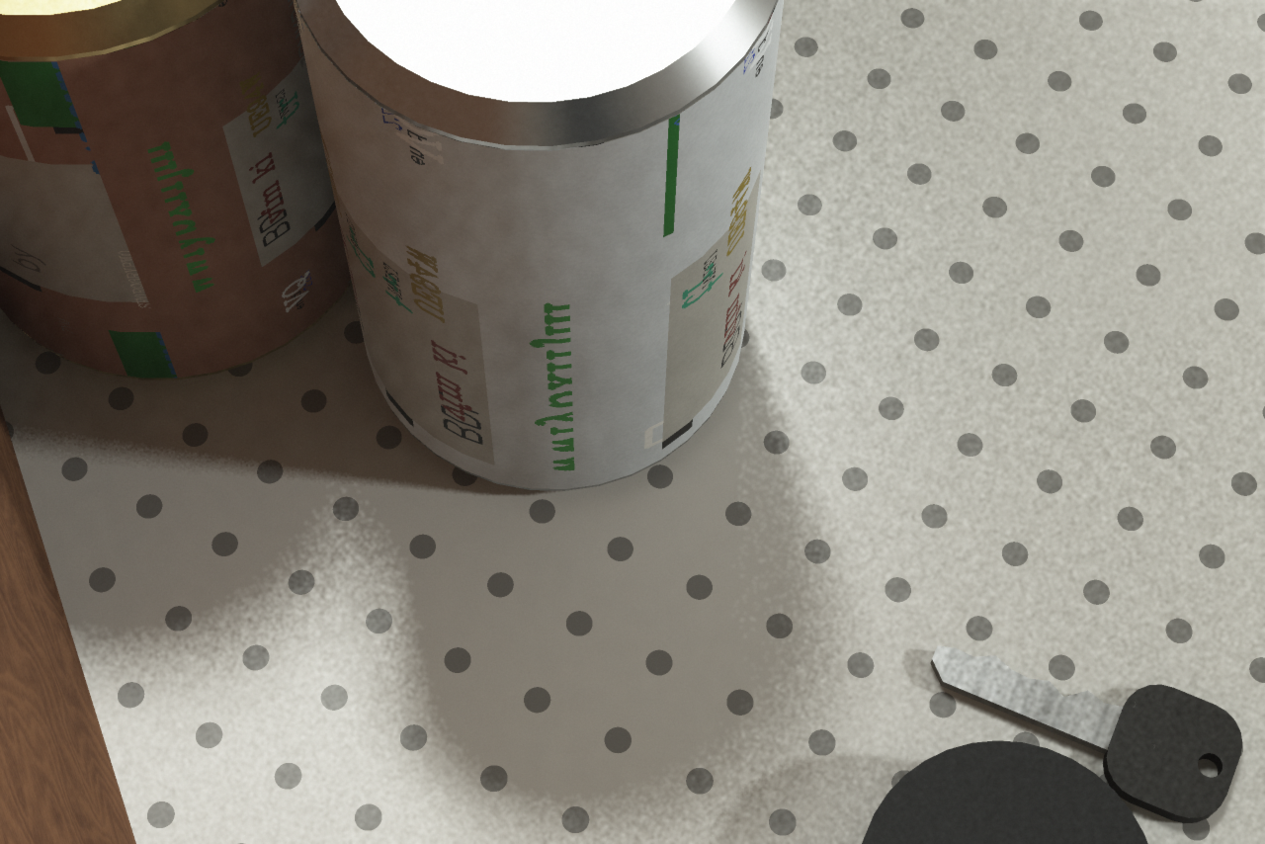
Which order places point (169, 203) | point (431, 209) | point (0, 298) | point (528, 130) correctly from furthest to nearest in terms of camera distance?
point (0, 298) > point (169, 203) > point (431, 209) > point (528, 130)

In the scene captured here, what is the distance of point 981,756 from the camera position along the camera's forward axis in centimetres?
38.0

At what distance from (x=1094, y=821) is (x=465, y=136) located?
0.499 ft

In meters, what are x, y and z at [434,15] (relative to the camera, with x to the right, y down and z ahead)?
(-0.025, -0.051, 0.307)

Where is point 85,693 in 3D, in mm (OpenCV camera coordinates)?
(-88, 44, 390)

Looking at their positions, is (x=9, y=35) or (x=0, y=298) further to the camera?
(x=0, y=298)

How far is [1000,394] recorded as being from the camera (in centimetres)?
42.1

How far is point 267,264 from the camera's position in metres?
0.392

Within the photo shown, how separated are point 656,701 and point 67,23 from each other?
0.484 feet

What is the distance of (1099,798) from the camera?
37.7 centimetres

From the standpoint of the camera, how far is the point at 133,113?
339 millimetres

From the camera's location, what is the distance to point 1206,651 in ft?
1.320

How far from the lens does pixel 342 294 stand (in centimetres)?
42.2

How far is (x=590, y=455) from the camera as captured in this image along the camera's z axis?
0.396 meters

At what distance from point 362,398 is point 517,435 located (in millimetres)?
43

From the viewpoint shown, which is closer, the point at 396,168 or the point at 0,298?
the point at 396,168

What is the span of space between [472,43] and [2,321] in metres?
0.152

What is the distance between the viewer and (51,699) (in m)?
0.339

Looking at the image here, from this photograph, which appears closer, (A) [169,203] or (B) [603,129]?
(B) [603,129]

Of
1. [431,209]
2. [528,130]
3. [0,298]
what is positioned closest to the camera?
[528,130]

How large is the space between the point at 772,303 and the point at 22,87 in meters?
0.148

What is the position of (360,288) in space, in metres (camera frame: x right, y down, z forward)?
(-0.043, -0.021, 0.379)

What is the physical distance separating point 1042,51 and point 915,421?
8.0cm
